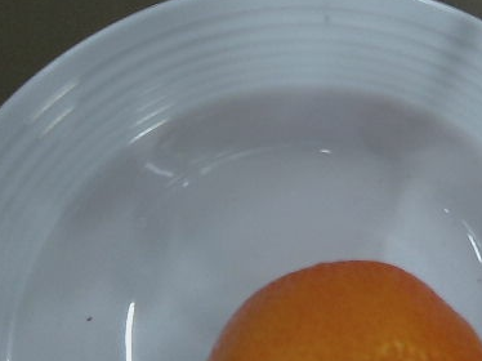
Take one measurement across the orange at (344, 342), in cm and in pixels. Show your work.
True size: about 6.3 cm
Edge pixels: (217, 342), (481, 342)
Apparent size = 481 - 217 = 264 px
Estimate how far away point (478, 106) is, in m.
0.168
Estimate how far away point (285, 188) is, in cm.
18.6
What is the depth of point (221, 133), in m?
0.172
